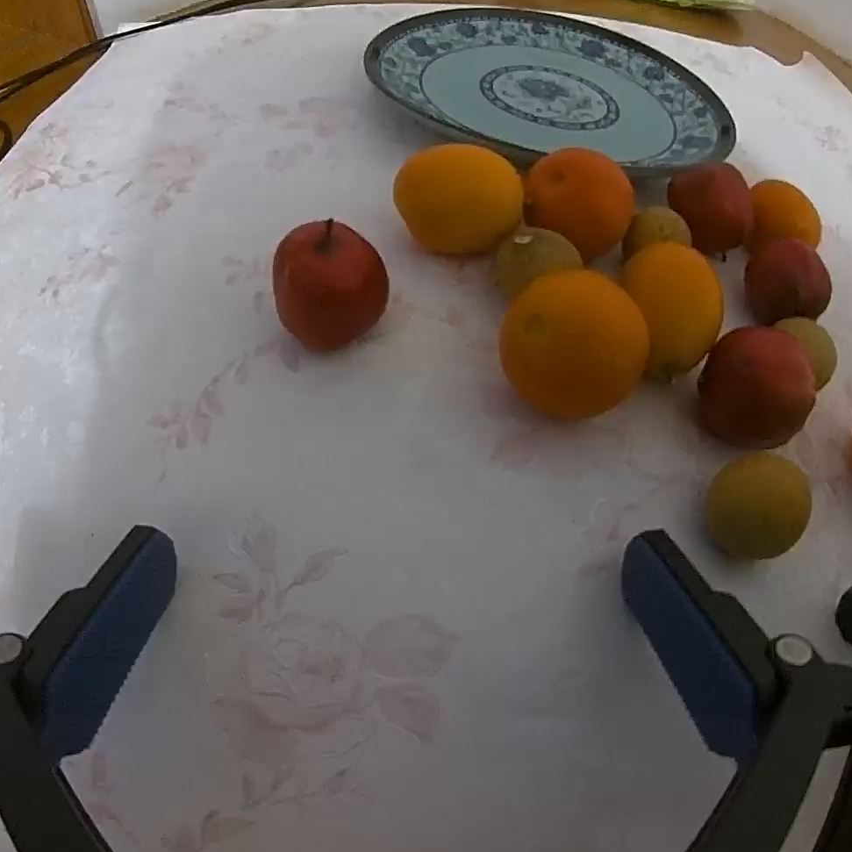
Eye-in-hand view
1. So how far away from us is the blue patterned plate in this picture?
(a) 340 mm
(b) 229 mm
(b)
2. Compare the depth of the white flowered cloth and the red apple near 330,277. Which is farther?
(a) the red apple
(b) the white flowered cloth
(a)
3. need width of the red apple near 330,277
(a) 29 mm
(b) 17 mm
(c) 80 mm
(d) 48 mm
(a)
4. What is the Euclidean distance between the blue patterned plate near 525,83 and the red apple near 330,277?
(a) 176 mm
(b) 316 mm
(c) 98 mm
(a)
